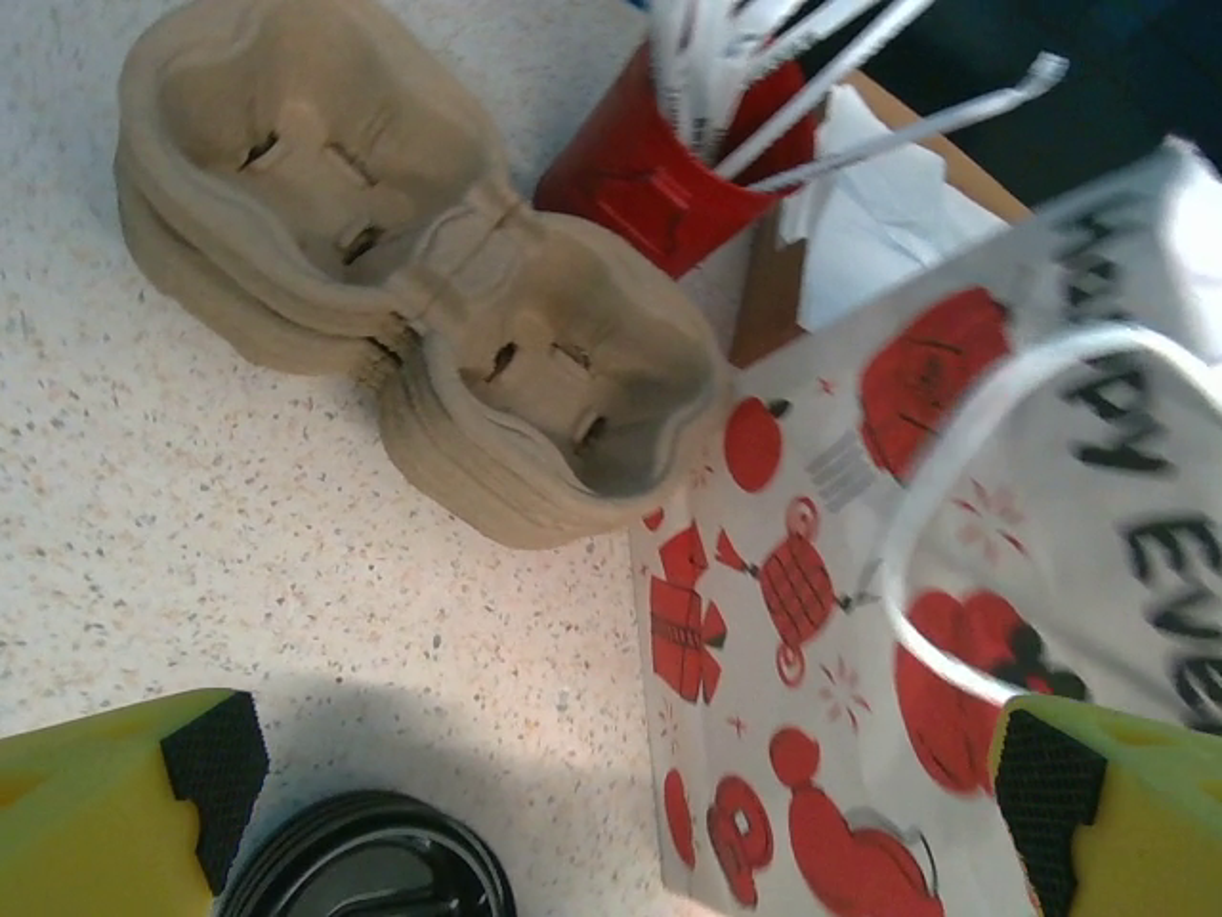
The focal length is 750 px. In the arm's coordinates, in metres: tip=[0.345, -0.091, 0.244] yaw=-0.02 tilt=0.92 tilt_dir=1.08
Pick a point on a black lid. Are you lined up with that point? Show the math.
Black lid: pixel (371, 851)
Spot straight below the gripper: (313, 706)
Offset right in the picture ≈ 0.018 m
Offset up in the picture ≈ -0.046 m
Picture right, in the arm's axes = (cos(yaw), sin(yaw)) = (cos(-0.02), sin(-0.02)) = (1.000, -0.020)
Picture up, in the arm's axes = (-sin(yaw), cos(yaw)) = (0.020, 1.000)
Move = offset right × picture right + offset up × picture up = 0.018 × (1.000, -0.020) + (-0.046) × (0.020, 1.000) = (0.017, -0.046) m
Target = tip + move = (0.345, -0.091) + (0.017, -0.046) = (0.362, -0.137) m
Length of the move = √(0.017² + (-0.046)²) = 0.049 m
Lined up (within 0.02 m)? 0.049 ≥ 0.02, so no
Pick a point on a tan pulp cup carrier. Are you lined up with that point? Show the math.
Tan pulp cup carrier: pixel (316, 195)
Spot straight below the gripper: (313, 706)
Offset right in the picture ≈ -0.032 m
Offset up in the picture ≈ 0.175 m
Picture right, in the arm's axes = (cos(yaw), sin(yaw)) = (cos(-0.02), sin(-0.02)) = (1.000, -0.020)
Picture up, in the arm's axes = (-sin(yaw), cos(yaw)) = (0.020, 1.000)
Move = offset right × picture right + offset up × picture up = -0.032 × (1.000, -0.020) + 0.175 × (0.020, 1.000) = (-0.029, 0.176) m
Target = tip + move = (0.345, -0.091) + (-0.029, 0.176) = (0.316, 0.085) m
Length of the move = √((-0.029)² + 0.176²) = 0.178 m
Lined up (within 0.02 m)? 0.178 ≥ 0.02, so no
